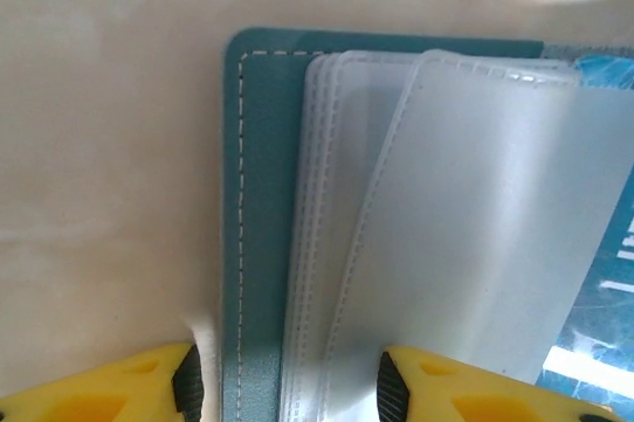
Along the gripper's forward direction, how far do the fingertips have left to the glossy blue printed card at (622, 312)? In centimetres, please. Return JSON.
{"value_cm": 1.5}

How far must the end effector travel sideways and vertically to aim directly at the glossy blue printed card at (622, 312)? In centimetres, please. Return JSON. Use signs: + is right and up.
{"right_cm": 7.7, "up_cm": 0.1}

